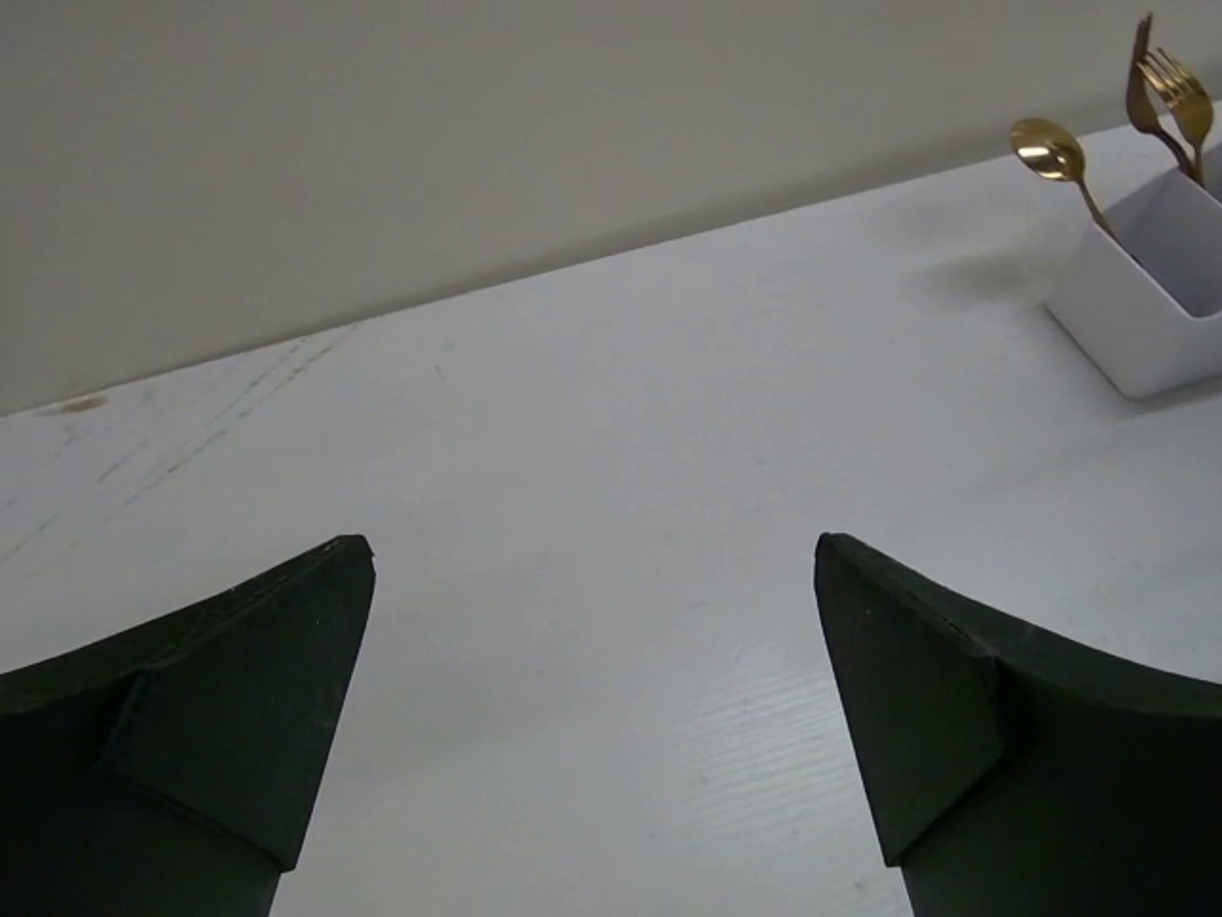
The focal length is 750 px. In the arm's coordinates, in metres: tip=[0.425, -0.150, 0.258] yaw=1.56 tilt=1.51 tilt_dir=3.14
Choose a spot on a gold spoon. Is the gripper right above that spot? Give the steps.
Gold spoon: at (1051, 151)
Where the gripper would land: (632, 804)
Error right in the picture ≈ 0.254 m
Error up in the picture ≈ 0.329 m
Picture right, in the arm's axes = (cos(yaw), sin(yaw)) = (cos(1.56), sin(1.56)) = (0.011, 1.000)
Picture up, in the arm's axes = (-sin(yaw), cos(yaw)) = (-1.000, 0.011)
Move = error right × picture right + error up × picture up = 0.254 × (0.011, 1.000) + 0.329 × (-1.000, 0.011) = (-0.326, 0.258) m
Target = tip + move = (0.425, -0.150) + (-0.326, 0.258) = (0.099, 0.108) m
Length of the move = √((-0.326)² + 0.258²) = 0.416 m
Lined up (within 0.02 m)? 0.416 ≥ 0.02, so no
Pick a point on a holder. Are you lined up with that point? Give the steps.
Holder: at (1138, 300)
Where the gripper would land: (632, 804)
Error right in the picture ≈ 0.295 m
Error up in the picture ≈ 0.248 m
Picture right, in the arm's axes = (cos(yaw), sin(yaw)) = (cos(1.56), sin(1.56)) = (0.011, 1.000)
Picture up, in the arm's axes = (-sin(yaw), cos(yaw)) = (-1.000, 0.011)
Move = error right × picture right + error up × picture up = 0.295 × (0.011, 1.000) + 0.248 × (-1.000, 0.011) = (-0.245, 0.298) m
Target = tip + move = (0.425, -0.150) + (-0.245, 0.298) = (0.180, 0.148) m
Length of the move = √((-0.245)² + 0.298²) = 0.386 m
Lined up (within 0.02 m)? 0.386 ≥ 0.02, so no
